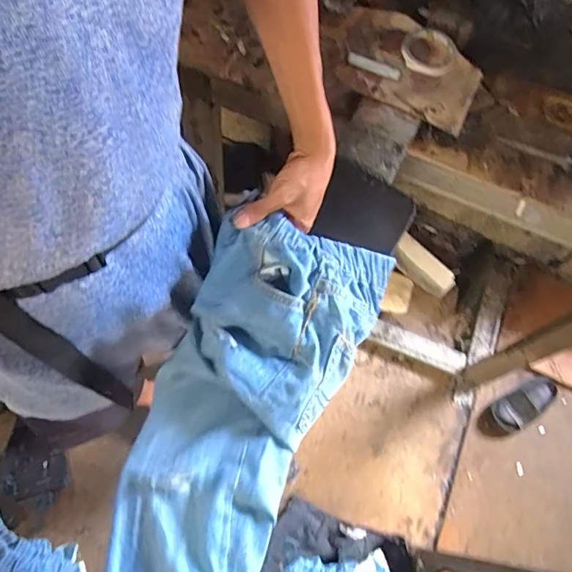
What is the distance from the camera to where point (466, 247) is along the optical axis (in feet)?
5.010

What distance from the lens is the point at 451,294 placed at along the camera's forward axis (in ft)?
4.915

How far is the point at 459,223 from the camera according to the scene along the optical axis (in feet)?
5.019

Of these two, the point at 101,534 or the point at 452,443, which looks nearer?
the point at 101,534

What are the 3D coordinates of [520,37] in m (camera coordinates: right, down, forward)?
(0.392, -0.416, 0.785)

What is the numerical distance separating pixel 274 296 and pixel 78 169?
0.805ft

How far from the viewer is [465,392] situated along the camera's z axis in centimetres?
139.8

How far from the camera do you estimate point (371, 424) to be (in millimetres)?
1377

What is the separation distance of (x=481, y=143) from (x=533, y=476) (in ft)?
3.438

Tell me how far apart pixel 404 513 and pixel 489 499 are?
0.824ft

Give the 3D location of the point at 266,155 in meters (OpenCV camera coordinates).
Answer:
(-0.070, -0.459, 1.643)

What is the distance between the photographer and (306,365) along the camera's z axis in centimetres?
49.4

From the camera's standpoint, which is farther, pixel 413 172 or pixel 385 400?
pixel 385 400

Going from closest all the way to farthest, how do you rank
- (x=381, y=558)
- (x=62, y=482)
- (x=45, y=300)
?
(x=45, y=300)
(x=381, y=558)
(x=62, y=482)

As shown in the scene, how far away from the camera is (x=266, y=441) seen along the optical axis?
493 mm

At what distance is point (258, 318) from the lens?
507 mm

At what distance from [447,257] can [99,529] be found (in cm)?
128.9

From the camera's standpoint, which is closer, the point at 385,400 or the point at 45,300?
the point at 45,300

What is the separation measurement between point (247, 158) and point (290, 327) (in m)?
1.265

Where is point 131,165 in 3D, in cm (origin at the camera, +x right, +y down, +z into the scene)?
(-11.3, -8.8, 34.0)

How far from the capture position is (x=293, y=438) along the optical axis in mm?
508

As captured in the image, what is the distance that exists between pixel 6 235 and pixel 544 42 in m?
0.898

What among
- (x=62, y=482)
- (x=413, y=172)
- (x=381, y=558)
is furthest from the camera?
(x=62, y=482)
